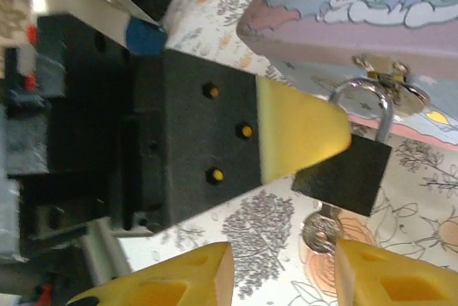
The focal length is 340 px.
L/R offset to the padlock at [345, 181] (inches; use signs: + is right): 1
